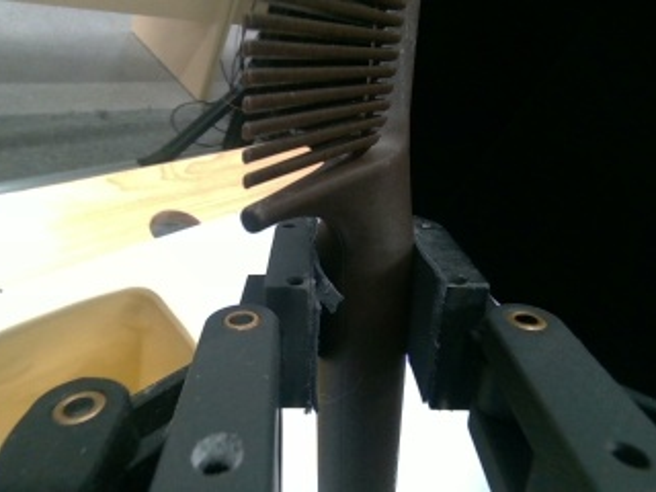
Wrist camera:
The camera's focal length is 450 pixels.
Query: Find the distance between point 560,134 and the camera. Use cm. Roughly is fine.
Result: 97 centimeters
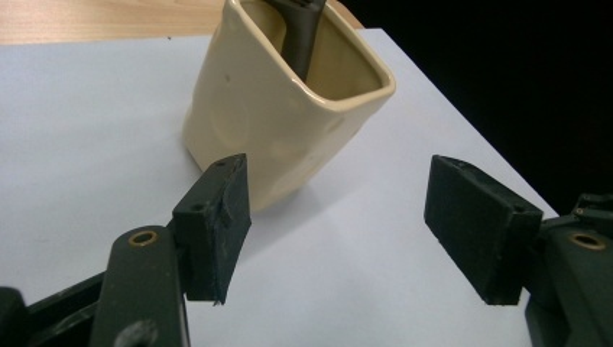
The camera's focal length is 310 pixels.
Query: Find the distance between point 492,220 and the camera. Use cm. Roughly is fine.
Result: 8 centimeters
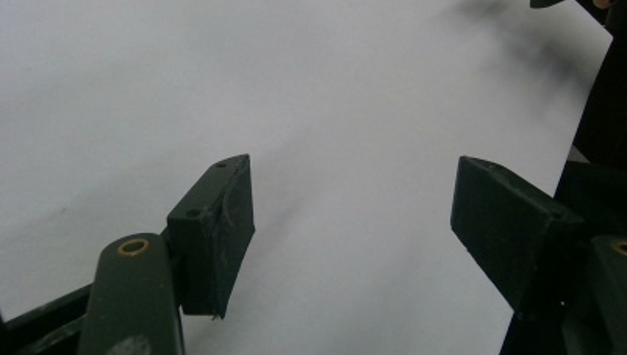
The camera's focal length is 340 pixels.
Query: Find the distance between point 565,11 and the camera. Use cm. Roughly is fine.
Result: 40 centimeters
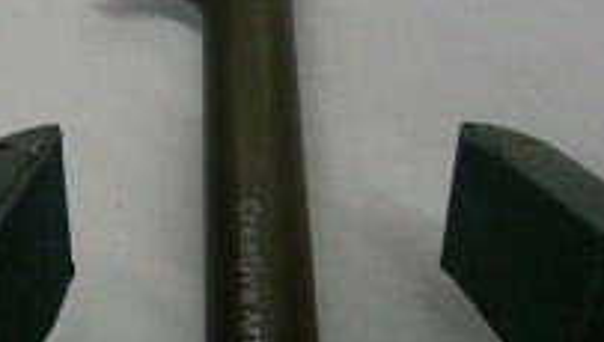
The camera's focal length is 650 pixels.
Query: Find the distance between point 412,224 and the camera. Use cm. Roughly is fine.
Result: 12 centimeters
